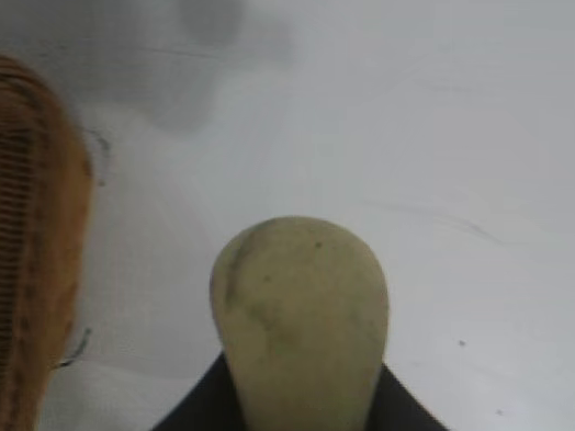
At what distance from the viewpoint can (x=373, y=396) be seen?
0.288 ft

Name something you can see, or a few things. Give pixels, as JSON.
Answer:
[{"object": "pastry", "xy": [303, 331]}]

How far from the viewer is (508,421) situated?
31.2cm

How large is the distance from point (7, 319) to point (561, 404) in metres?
0.320

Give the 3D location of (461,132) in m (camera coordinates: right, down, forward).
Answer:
(0.102, -0.049, 0.328)

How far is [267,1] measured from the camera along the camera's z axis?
338 mm

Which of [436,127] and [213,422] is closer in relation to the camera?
[213,422]

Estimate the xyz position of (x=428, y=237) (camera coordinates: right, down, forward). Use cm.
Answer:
(8.1, 1.3, 32.4)

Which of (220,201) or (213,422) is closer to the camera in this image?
(213,422)

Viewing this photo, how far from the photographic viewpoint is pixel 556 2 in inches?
13.06

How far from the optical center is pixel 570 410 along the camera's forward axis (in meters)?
0.312

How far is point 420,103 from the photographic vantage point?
1.086 ft

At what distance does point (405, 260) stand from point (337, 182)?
0.197 ft

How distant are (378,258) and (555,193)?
10.8 centimetres

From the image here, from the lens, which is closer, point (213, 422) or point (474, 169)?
point (213, 422)

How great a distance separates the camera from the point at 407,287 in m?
0.322

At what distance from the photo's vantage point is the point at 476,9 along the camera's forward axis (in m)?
0.334

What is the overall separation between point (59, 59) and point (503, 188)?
27.1cm
